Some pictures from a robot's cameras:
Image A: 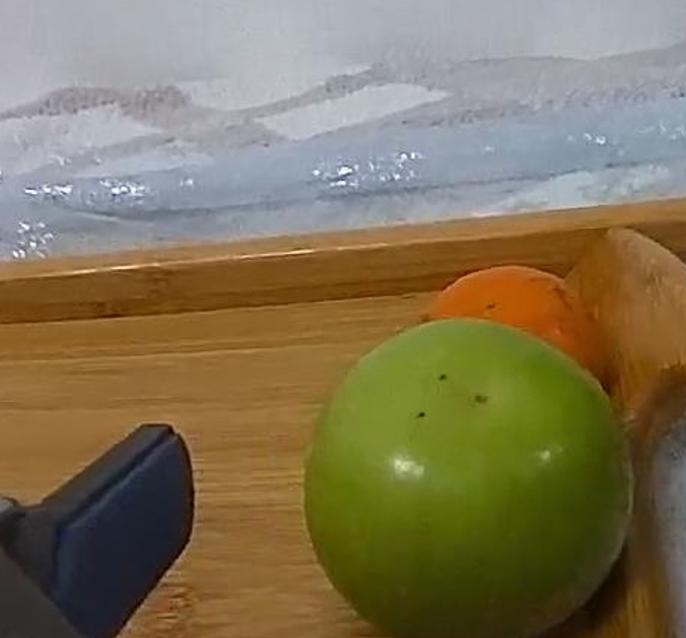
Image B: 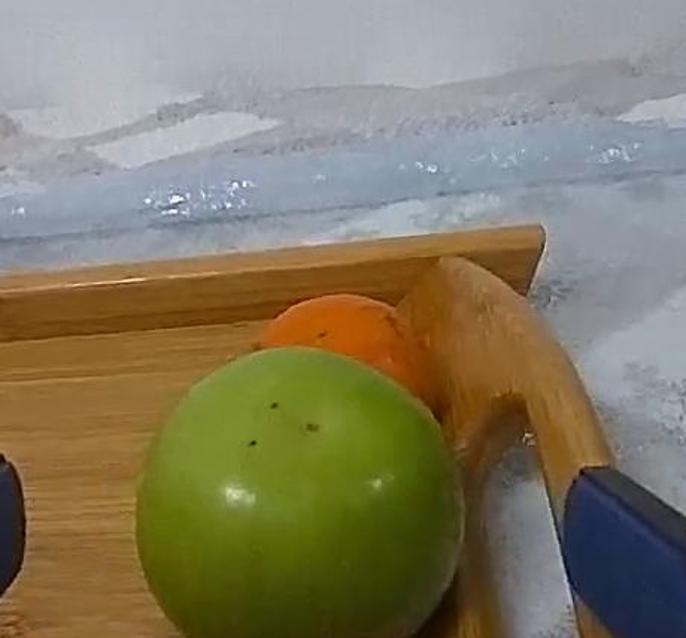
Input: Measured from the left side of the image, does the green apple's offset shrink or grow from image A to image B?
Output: shrink
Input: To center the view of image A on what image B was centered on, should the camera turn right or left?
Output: right
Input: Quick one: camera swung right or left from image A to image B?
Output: right
